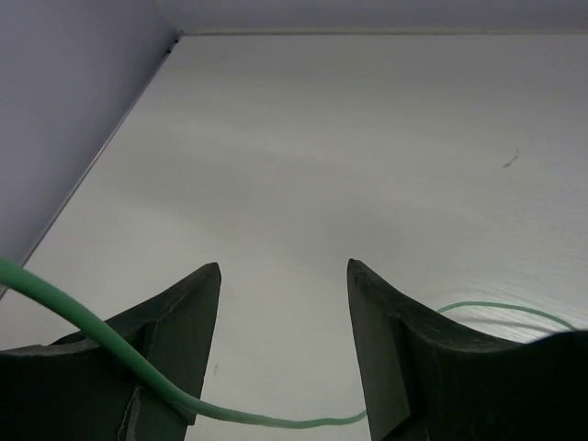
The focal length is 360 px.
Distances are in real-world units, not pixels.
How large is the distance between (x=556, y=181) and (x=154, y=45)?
0.765 meters

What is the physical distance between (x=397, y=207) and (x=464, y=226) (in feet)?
0.235

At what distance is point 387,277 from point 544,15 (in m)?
0.372

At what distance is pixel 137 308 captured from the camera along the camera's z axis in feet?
0.317

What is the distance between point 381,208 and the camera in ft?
1.338

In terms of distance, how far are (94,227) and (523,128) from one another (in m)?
0.609

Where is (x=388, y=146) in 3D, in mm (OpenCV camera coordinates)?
(112, -93, 441)

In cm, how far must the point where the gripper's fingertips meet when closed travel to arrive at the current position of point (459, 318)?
24.7

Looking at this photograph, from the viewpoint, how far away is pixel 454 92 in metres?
0.441

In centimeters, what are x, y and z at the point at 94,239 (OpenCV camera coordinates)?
(-31.5, 2.5, 56.4)

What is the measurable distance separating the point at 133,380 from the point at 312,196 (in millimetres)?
387

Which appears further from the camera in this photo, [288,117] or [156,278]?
[288,117]

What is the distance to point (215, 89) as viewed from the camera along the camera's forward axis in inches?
24.48

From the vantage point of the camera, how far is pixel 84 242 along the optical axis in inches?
22.43

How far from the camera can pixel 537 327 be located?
0.305 meters

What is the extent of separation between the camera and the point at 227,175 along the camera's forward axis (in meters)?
0.520

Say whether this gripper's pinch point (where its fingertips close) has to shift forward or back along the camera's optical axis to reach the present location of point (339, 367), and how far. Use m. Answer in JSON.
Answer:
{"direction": "forward", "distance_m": 0.200}

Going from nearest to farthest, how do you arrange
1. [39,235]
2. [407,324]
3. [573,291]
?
[407,324]
[573,291]
[39,235]

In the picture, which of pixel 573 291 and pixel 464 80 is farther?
pixel 464 80

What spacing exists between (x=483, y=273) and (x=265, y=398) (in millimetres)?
245

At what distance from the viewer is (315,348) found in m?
0.366

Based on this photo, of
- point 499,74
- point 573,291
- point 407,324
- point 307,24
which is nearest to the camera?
point 407,324

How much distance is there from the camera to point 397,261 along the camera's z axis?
1.228 ft

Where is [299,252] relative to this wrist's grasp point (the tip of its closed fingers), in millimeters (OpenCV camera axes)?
(10, 14, 272)

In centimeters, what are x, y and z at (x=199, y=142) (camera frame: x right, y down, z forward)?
(-15.2, -12.7, 57.4)

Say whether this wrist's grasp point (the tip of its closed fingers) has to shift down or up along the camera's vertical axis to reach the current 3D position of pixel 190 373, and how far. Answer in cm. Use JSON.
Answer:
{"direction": "down", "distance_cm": 2.5}

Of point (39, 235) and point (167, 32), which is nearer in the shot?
point (39, 235)
